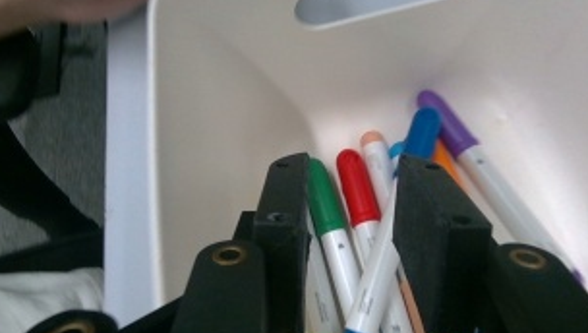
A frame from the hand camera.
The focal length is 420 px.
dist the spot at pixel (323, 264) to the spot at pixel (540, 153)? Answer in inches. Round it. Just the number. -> 6
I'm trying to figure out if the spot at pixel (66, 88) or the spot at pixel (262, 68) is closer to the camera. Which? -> spot at pixel (262, 68)
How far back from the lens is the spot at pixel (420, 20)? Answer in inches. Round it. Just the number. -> 8
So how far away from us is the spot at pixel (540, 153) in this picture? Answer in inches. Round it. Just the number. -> 9
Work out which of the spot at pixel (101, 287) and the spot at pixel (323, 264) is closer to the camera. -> spot at pixel (323, 264)
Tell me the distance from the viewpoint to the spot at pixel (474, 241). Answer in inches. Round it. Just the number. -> 3
